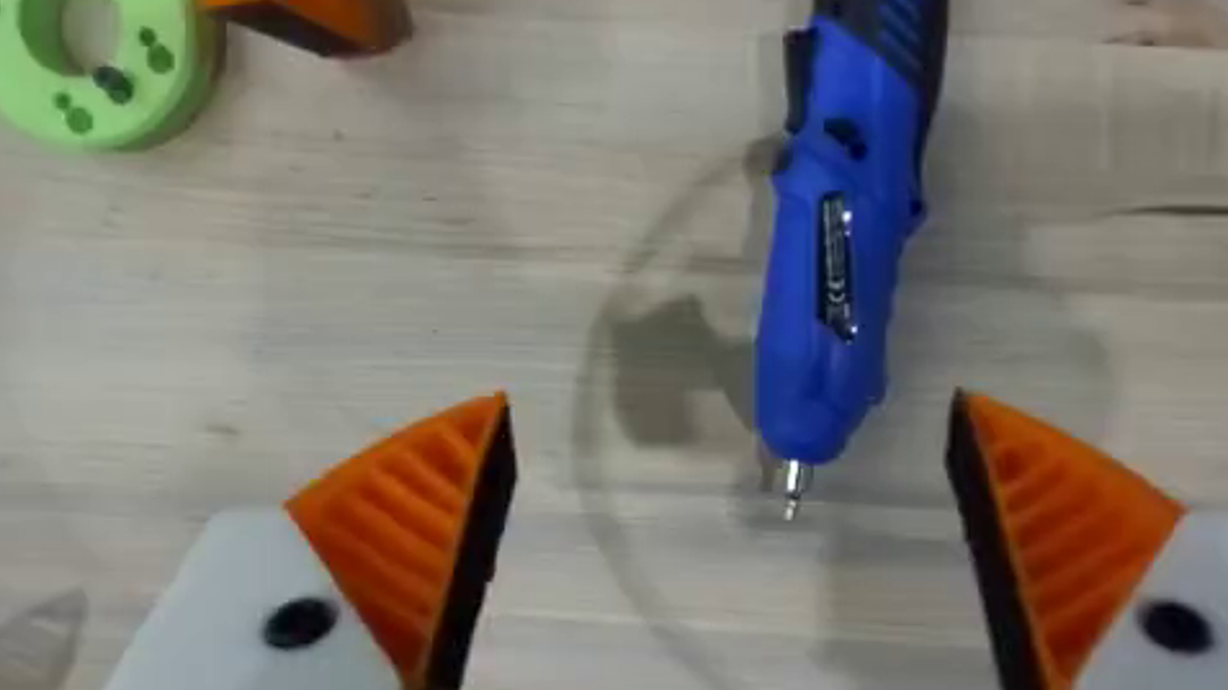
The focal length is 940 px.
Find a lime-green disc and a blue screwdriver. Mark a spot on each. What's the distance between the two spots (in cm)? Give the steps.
Lime-green disc: pixel (119, 104), depth ~ 34.0 cm
Blue screwdriver: pixel (868, 47), depth ~ 31.1 cm
Offset in the image plane ~ 26.6 cm
Depth offset = 34.0 - 31.1 = 2.9 cm
Straight-line distance = sqrt(offset in the image plane**2 + depth offset**2) = sqrt(26.6**2 + 2.9**2) = 26.8 cm
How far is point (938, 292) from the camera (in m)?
0.36
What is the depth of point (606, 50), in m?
0.35
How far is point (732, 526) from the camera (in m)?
0.38
